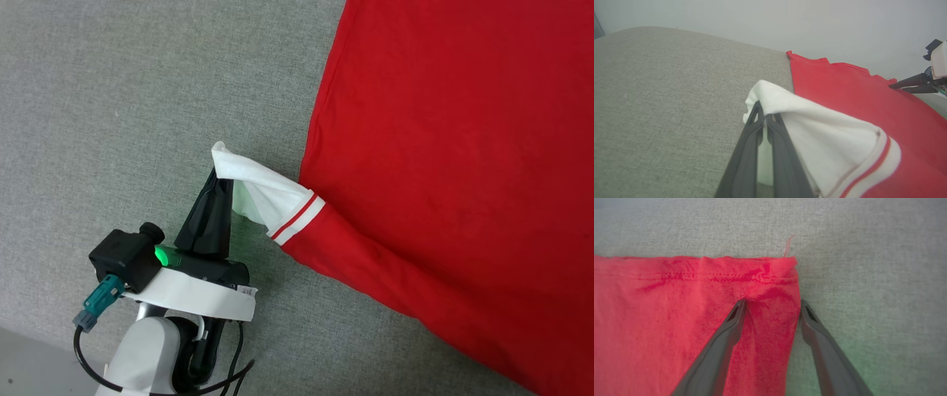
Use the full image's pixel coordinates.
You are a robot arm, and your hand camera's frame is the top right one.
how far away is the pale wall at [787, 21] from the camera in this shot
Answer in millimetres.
Approximately 459mm.
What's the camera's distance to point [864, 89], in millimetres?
Approximately 273mm.
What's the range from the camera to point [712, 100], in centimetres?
Depth: 16.7cm.
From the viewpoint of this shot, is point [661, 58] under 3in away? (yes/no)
no
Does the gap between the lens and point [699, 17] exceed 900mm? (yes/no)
no
